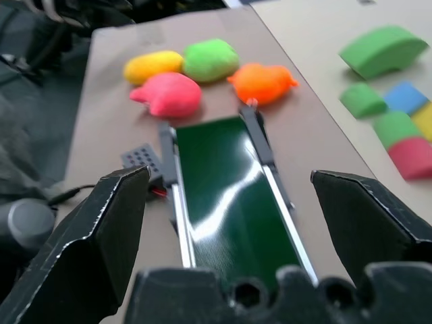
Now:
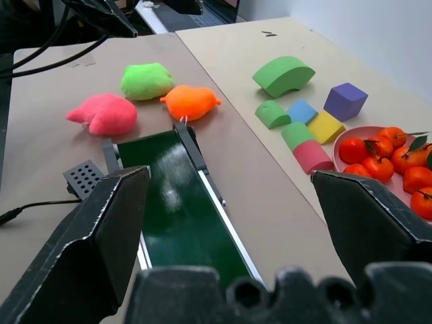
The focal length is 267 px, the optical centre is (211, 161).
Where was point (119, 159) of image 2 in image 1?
[175, 145]
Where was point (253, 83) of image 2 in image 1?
[339, 61]
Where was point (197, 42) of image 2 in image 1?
[275, 16]
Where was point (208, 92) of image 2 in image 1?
[283, 71]
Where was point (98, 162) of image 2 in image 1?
[155, 146]
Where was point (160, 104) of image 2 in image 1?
[227, 85]
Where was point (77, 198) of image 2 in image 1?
hidden
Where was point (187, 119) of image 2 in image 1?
[256, 102]
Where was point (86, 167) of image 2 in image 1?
[143, 150]
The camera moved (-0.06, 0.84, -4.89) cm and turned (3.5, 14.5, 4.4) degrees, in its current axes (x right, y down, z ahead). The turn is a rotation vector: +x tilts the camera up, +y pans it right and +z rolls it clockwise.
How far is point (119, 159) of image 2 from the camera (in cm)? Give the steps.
In image 1: (175, 145)
Lens distortion: small
With the camera's turn undone = (175, 145) rotated by (-3.5, -14.5, -4.4) degrees = (102, 167)
Shift in x = 102 − 119 = -17 px
Pixels from centre = 102 − 211 = -109 px
Depth = (focal length × move right − pixels from centre × move ahead) / shift = (267 × (-0.06) − (-109) × (-4.89)) / (-17) = (-16.02 − 533.01) / (-17) = -549.03 / (-17) = 32.3 cm
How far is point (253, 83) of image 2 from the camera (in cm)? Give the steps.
In image 1: (339, 61)
Lens distortion: small
With the camera's turn undone = (339, 61) rotated by (-3.5, -14.5, -4.4) degrees = (255, 80)
Shift in y = 80 − 83 = -3 px, too small to triangulate
Depth by eye ≈ 56.3 cm
